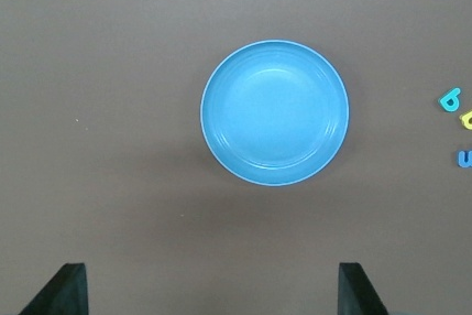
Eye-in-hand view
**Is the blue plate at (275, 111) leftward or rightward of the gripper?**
right

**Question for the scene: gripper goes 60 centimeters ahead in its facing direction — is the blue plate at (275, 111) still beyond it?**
no

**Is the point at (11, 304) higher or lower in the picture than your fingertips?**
lower

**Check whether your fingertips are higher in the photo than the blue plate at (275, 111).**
no

